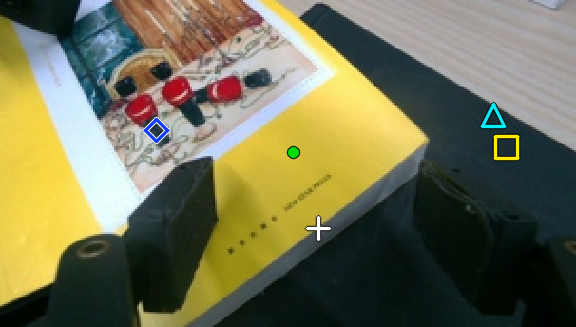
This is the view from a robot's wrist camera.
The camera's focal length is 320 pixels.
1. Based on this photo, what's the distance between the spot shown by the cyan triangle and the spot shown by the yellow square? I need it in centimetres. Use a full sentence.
The real-world distance between the spot shown by the cyan triangle and the spot shown by the yellow square is approximately 1.4cm.
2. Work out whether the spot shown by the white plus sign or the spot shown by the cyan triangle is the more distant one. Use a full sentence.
In this photo, of the spot shown by the white plus sign and the spot shown by the cyan triangle, the more distant one is the spot shown by the cyan triangle.
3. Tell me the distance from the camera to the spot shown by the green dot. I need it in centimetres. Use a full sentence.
From the lens, the spot shown by the green dot is about 9.8cm away.
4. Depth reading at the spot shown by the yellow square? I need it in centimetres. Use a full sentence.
The spot shown by the yellow square has a depth from the camera of 12.1cm.
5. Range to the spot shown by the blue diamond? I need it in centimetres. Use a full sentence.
The spot shown by the blue diamond has a depth from the camera of 10.9cm.
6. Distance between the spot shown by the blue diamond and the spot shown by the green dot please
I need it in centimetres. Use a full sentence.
Measured point to point, the spot shown by the blue diamond and the spot shown by the green dot are 4.8cm apart.
